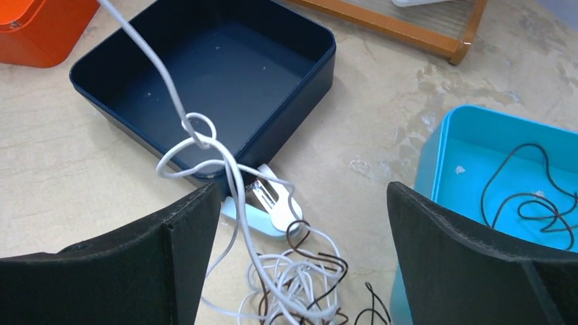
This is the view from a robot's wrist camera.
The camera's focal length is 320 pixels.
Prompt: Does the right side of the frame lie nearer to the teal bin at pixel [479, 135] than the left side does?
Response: yes

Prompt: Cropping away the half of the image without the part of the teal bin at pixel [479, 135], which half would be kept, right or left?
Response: right

